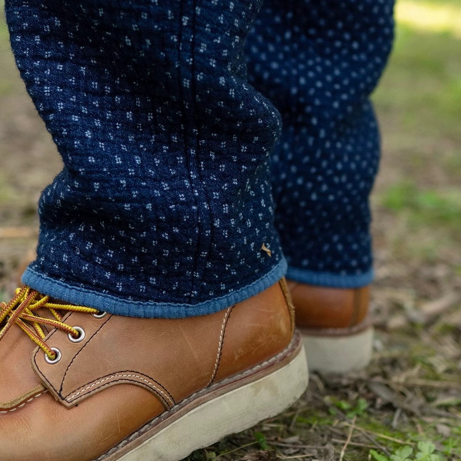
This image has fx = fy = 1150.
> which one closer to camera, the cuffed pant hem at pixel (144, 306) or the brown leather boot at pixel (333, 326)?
I'd say the cuffed pant hem.
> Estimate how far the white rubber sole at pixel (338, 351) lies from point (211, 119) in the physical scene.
Looks like 281 millimeters.
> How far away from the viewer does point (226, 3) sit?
694 millimeters, roughly.
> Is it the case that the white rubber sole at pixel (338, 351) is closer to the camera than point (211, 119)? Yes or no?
No
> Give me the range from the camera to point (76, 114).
Close to 704 millimeters.
